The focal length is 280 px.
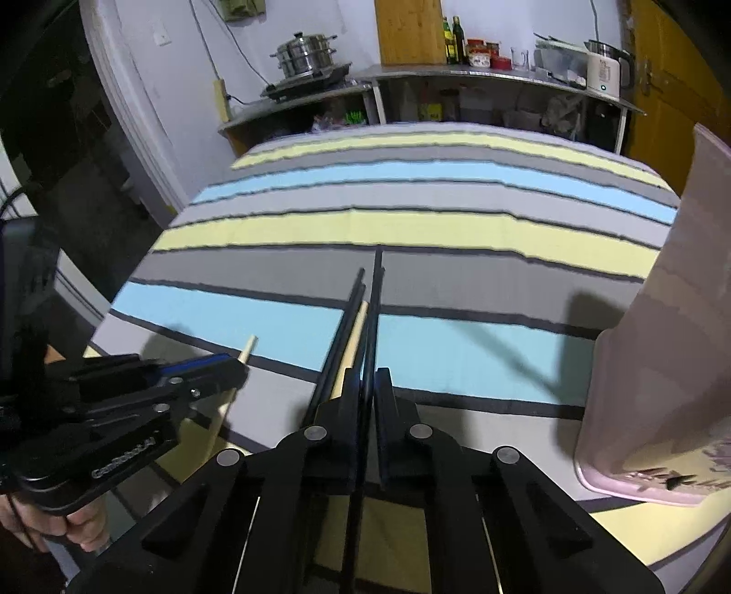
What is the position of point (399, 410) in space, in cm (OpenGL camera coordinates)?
(1.3, -3.6, -9.3)

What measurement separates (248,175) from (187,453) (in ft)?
1.246

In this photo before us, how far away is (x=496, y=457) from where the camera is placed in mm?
63

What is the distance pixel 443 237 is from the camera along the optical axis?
20.0 cm

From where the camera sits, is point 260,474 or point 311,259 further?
point 311,259

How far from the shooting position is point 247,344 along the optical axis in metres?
0.181

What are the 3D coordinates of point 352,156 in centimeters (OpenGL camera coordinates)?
(-1.4, 19.4, -32.9)

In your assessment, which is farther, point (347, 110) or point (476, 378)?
point (347, 110)

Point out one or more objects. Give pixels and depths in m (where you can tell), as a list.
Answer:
- pink holder (663, 366)
- others (350, 315): 0.176 m

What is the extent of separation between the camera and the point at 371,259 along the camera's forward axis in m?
0.202

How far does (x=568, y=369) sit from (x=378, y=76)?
3.552ft

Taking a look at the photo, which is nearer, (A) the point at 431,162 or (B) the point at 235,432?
(B) the point at 235,432

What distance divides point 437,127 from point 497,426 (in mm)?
404

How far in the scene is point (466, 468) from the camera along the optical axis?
0.060 metres

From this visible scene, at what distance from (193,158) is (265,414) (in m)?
1.272

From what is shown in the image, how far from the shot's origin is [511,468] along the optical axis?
0.057 metres

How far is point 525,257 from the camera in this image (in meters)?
0.173

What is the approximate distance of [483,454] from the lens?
6.8cm
